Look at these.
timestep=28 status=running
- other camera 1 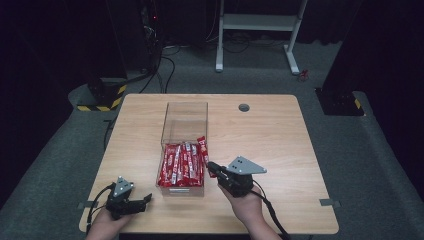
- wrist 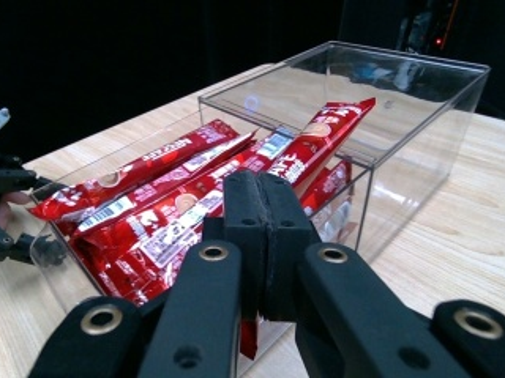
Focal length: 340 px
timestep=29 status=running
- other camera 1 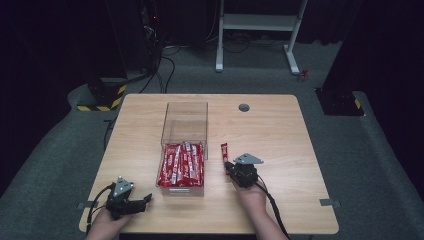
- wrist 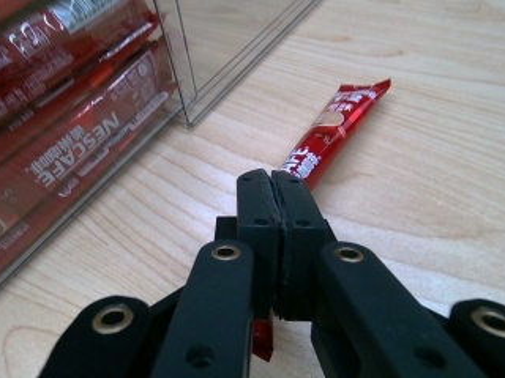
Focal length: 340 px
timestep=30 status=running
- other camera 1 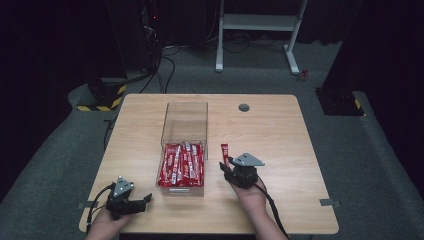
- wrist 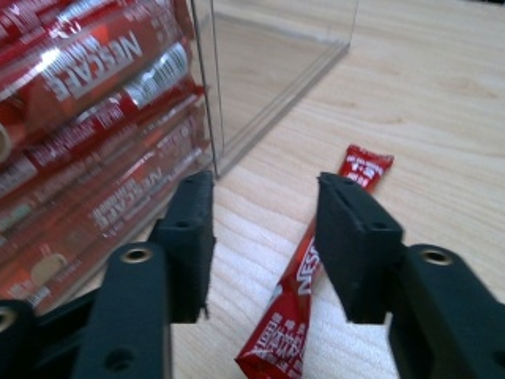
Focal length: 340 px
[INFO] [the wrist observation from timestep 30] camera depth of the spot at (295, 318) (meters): 0.136
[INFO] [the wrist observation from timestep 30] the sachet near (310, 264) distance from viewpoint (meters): 0.155
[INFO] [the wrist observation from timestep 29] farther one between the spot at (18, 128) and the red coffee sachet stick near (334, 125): red coffee sachet stick near (334, 125)
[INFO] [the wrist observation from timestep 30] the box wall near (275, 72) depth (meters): 0.276
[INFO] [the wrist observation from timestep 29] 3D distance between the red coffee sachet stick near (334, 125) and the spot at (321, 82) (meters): 0.056
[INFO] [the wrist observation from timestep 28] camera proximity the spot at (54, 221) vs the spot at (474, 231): spot at (54, 221)
